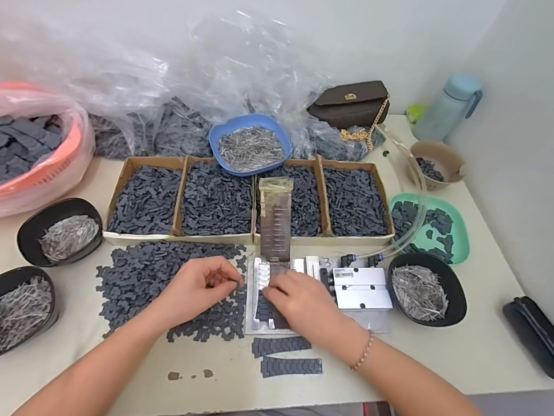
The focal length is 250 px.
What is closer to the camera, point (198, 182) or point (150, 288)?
point (150, 288)

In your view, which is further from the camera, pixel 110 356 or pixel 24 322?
pixel 24 322

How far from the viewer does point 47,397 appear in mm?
259

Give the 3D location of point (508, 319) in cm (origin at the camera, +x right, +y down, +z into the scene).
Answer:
(36.9, 17.8, 40.5)

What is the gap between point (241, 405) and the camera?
1.092ft

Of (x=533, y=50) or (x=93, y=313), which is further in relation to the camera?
(x=533, y=50)

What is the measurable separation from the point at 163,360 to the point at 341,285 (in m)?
0.277

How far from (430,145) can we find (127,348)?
2.026 feet

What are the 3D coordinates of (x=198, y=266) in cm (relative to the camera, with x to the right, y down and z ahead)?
(-10.0, 7.4, 32.0)

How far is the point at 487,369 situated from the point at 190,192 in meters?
0.576

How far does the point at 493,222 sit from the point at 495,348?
250 millimetres

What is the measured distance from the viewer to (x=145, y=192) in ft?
1.522

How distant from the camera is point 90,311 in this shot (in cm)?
39.4

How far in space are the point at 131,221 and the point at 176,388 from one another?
0.853 feet

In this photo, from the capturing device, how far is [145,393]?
0.332 m

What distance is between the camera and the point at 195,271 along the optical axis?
0.317 meters

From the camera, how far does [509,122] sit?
0.514 meters

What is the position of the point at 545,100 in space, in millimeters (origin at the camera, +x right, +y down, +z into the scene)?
(484, -193, 459)

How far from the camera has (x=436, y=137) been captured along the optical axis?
1.971 feet

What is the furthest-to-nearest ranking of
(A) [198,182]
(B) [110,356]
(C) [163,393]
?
(A) [198,182], (C) [163,393], (B) [110,356]

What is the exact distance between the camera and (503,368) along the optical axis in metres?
0.403

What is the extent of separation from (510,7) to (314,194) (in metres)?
0.520

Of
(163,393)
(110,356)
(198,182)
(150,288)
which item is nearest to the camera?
(110,356)
